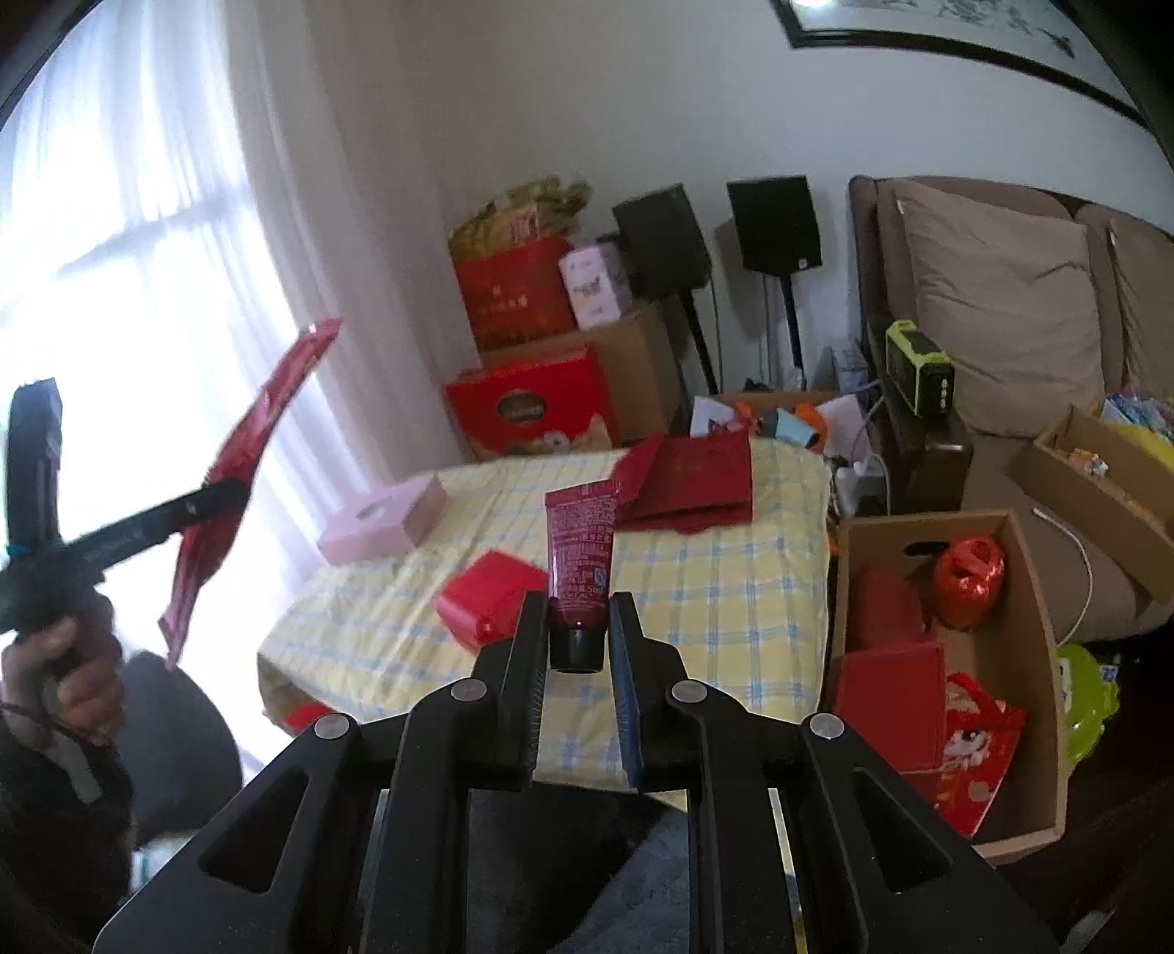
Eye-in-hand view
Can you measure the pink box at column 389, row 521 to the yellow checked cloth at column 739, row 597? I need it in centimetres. about 41.3 centimetres
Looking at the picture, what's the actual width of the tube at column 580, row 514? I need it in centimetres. about 1.7 centimetres
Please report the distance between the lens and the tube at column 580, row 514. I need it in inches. about 5.3 inches
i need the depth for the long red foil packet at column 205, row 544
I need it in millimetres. about 191 millimetres
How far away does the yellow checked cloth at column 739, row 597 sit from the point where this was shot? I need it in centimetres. about 32.6 centimetres
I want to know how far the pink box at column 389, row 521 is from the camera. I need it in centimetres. about 52.7 centimetres
